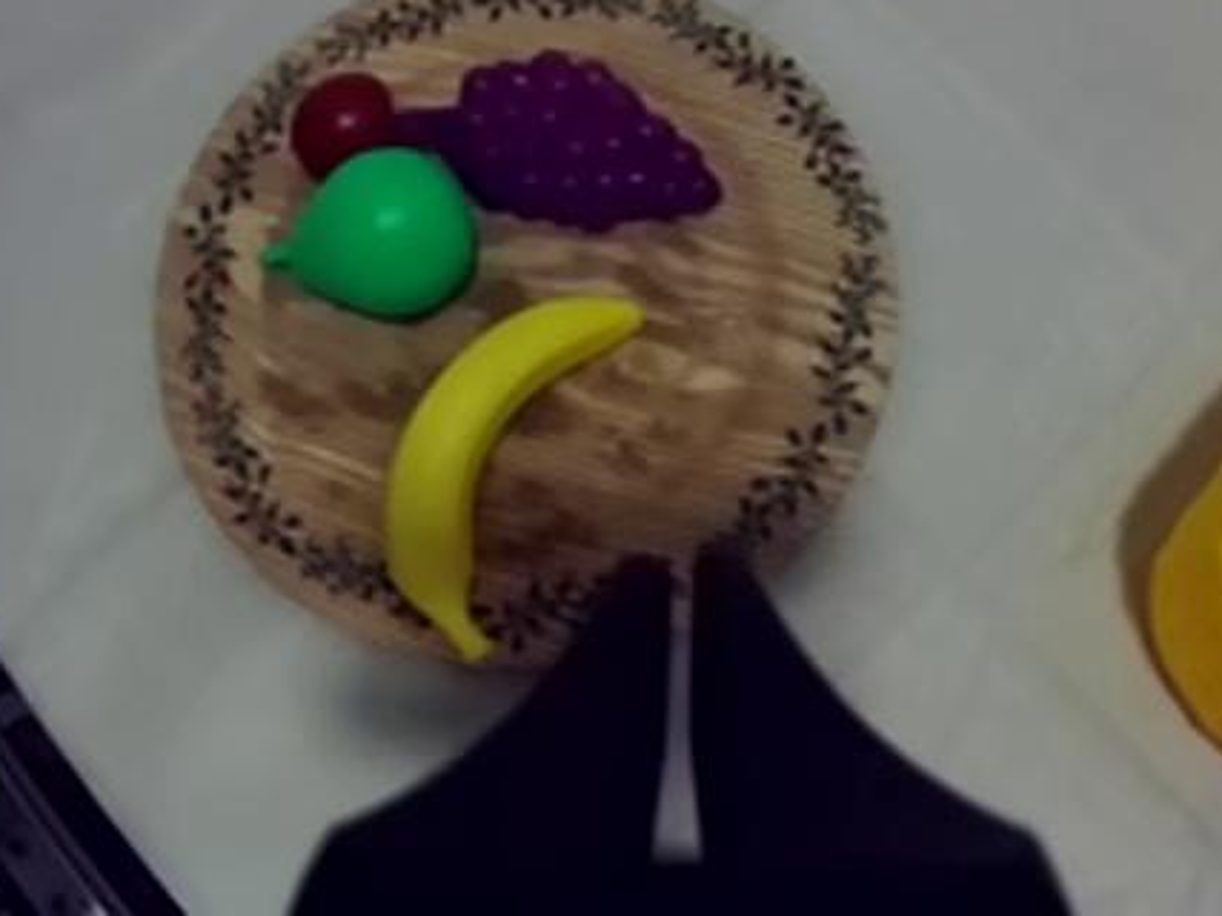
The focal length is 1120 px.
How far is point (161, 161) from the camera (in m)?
0.44
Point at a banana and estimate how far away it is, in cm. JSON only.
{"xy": [562, 330], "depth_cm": 40.8}
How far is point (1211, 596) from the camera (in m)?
0.36
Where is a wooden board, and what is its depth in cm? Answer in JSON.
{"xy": [688, 447], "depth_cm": 43.2}
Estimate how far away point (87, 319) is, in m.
0.42
